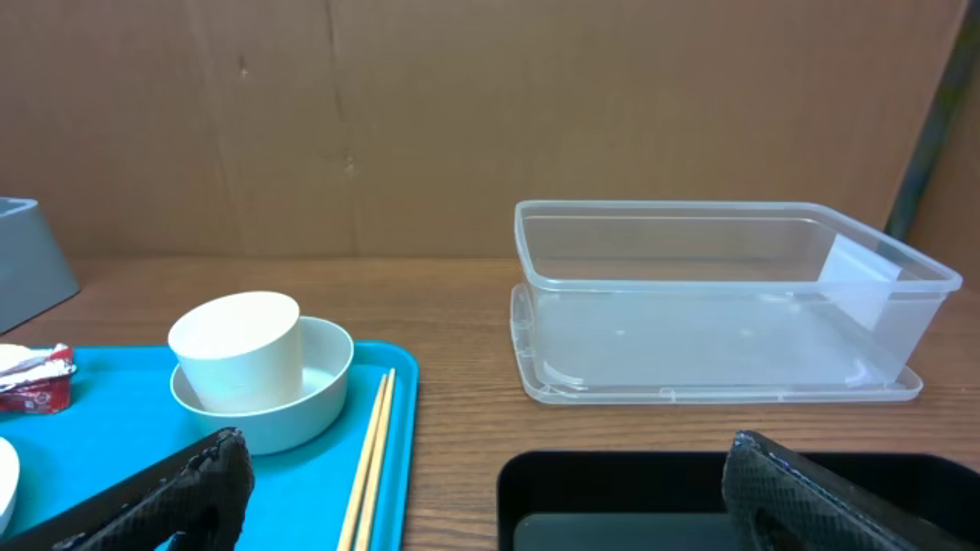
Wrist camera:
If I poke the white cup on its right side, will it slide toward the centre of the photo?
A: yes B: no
B

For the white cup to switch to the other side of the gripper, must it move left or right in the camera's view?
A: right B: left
A

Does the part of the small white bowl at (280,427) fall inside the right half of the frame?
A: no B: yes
A

